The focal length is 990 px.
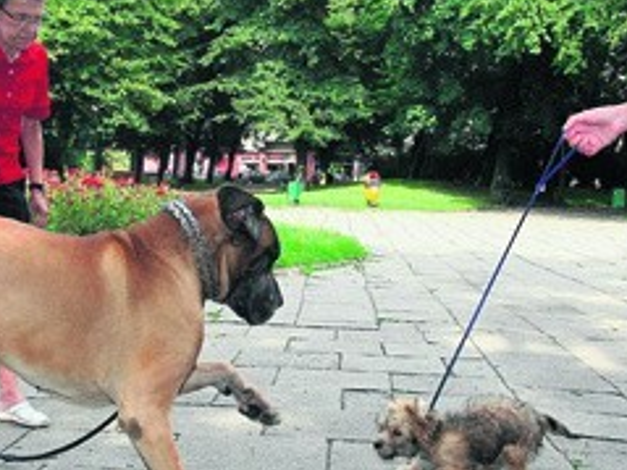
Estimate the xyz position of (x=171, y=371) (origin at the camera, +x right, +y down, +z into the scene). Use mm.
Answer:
(-500, 482, 3486)

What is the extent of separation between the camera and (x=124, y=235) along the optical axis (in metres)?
3.71

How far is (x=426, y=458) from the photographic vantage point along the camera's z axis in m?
4.27

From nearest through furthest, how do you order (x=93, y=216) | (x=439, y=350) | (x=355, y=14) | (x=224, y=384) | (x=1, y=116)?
(x=224, y=384)
(x=1, y=116)
(x=439, y=350)
(x=93, y=216)
(x=355, y=14)

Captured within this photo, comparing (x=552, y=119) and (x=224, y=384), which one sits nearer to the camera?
(x=224, y=384)

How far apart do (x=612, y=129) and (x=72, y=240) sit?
1.94 m

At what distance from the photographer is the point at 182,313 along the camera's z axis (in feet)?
11.6

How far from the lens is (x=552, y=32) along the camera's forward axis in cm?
3017

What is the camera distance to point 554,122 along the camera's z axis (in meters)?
33.6

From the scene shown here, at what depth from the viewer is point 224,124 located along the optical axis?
4478 centimetres

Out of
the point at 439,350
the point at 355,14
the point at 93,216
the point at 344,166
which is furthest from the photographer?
the point at 344,166

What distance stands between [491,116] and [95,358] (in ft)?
108

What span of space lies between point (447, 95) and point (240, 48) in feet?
32.0

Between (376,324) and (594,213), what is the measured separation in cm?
2473

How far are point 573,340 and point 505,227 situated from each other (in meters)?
16.0

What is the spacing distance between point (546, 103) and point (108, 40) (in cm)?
1497

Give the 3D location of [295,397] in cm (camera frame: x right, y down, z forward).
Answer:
(-11, 96, 581)

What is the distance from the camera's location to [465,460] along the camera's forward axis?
419cm

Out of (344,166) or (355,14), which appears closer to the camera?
(355,14)

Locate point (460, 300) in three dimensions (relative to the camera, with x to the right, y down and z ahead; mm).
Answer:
(1560, 698, 10500)

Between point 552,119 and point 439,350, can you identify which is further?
point 552,119

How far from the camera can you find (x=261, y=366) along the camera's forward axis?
6663 mm

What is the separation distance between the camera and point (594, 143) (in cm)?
297
